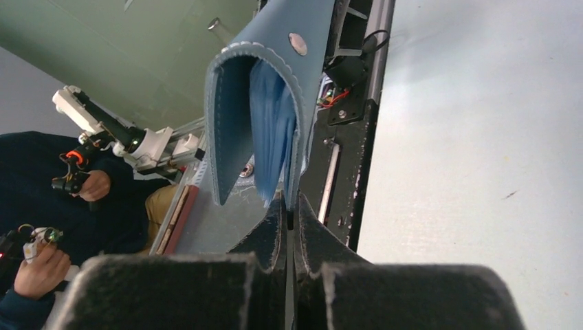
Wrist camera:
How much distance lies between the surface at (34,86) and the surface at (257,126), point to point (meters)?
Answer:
2.497 meters
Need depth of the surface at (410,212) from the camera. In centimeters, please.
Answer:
36.2 centimeters
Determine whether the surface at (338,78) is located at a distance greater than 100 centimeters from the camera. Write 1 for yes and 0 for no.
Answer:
0
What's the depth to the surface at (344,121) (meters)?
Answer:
0.509 meters
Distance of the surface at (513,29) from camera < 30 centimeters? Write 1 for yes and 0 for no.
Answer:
0
